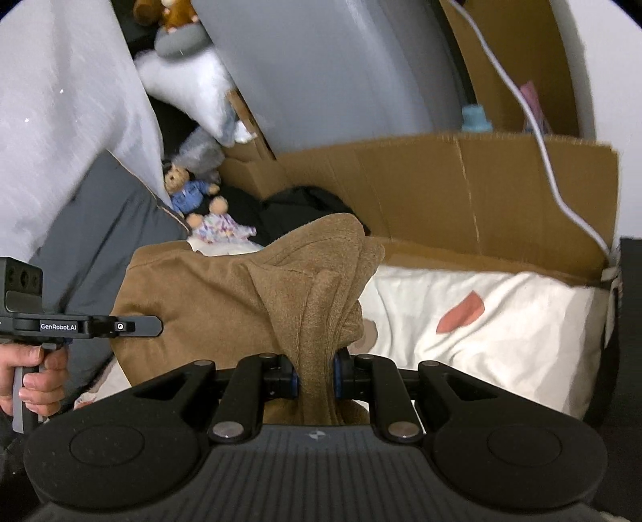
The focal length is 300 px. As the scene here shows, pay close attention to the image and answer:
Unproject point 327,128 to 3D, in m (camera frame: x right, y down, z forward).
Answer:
(0.021, -0.316, 0.603)

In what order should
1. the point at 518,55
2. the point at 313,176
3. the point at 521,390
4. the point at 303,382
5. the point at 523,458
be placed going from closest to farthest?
the point at 523,458
the point at 303,382
the point at 521,390
the point at 518,55
the point at 313,176

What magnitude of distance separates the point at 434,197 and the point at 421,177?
4.2 centimetres

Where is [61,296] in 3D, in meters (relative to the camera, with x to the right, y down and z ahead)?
(-0.744, 0.068, 0.626)

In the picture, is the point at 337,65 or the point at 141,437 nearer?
the point at 141,437

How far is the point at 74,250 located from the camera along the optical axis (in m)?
0.654

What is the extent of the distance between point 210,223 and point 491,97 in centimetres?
87.7

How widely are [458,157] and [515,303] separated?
22.0 centimetres

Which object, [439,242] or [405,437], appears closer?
[405,437]

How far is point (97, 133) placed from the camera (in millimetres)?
682

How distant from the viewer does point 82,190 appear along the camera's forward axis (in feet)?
2.242

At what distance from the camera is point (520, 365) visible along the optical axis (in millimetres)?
287

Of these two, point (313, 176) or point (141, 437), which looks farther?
point (313, 176)

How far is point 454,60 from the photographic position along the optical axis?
0.523 metres

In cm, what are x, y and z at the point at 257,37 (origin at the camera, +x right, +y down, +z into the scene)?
(-13.5, -52.2, 50.3)

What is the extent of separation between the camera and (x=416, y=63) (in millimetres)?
455

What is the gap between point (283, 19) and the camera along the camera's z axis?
0.430m

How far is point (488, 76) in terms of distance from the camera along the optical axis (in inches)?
18.57

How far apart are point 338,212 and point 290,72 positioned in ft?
1.118

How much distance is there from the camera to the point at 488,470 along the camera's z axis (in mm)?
37

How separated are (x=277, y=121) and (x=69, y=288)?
75.3cm

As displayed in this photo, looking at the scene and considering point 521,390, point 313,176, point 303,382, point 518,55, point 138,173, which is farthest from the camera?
point 138,173

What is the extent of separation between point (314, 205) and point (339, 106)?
0.238 metres
